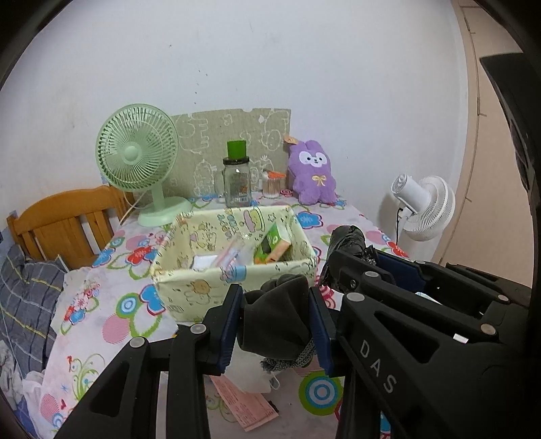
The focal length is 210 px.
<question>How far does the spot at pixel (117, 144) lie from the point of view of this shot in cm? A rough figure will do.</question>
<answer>About 33 cm.</answer>
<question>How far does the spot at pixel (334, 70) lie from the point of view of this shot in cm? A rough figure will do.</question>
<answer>About 52 cm.</answer>
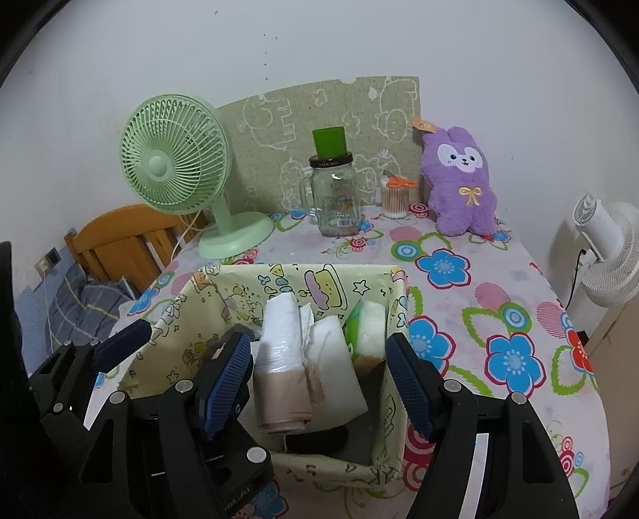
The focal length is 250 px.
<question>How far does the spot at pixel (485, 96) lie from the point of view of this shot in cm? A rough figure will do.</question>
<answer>About 32 cm.</answer>
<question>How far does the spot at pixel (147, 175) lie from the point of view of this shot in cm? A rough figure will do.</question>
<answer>About 30 cm.</answer>
